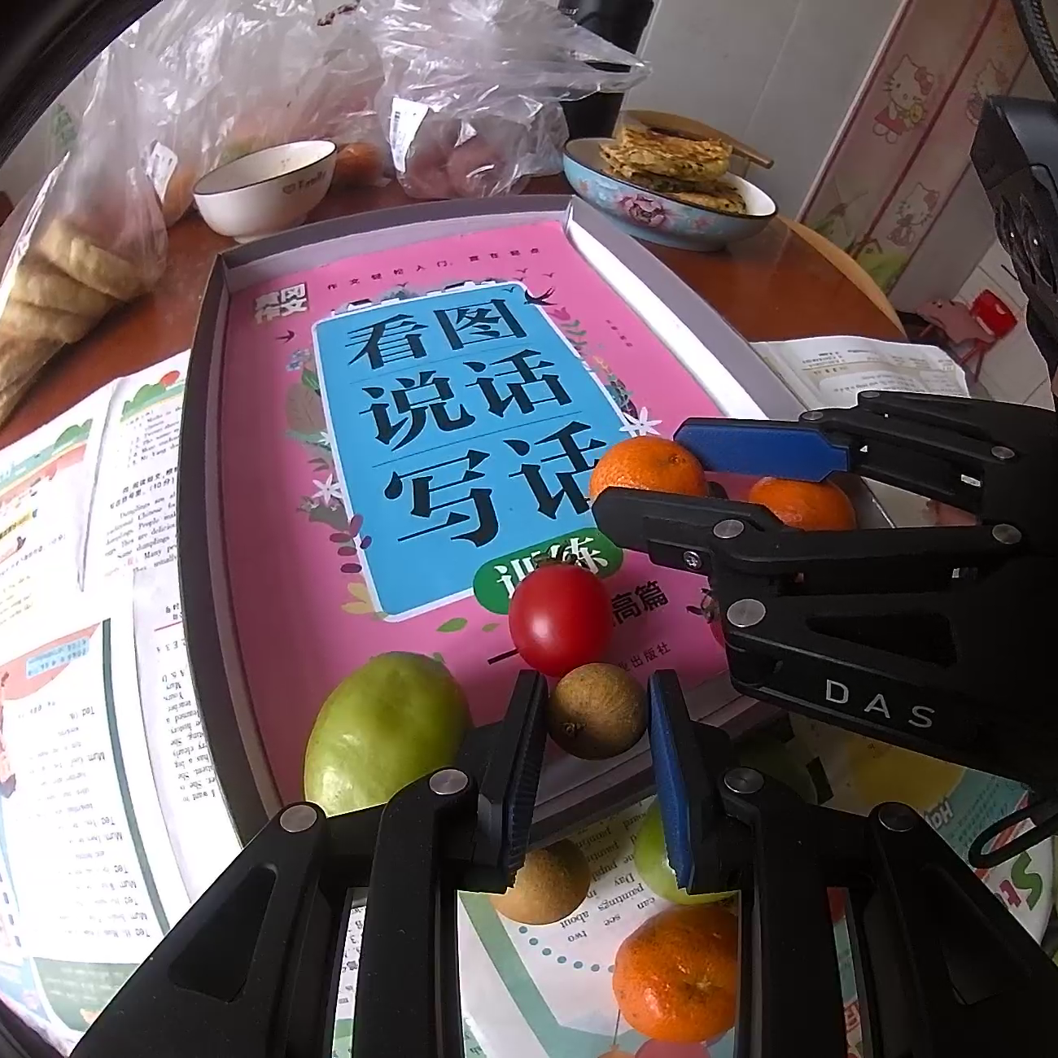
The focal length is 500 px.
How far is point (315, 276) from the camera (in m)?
0.214
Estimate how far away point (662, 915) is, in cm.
10.9
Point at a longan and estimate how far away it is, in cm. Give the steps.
Pixel: (596, 710)
Edges: (598, 663), (598, 760)
Size in pixels = 760 - 663 = 97 px
Physical size ~ 2.3 cm
Distance from the camera = focal length * physical size / size in pixels = 500 * 2.3 / 97 = 11.9 cm
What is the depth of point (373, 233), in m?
0.223
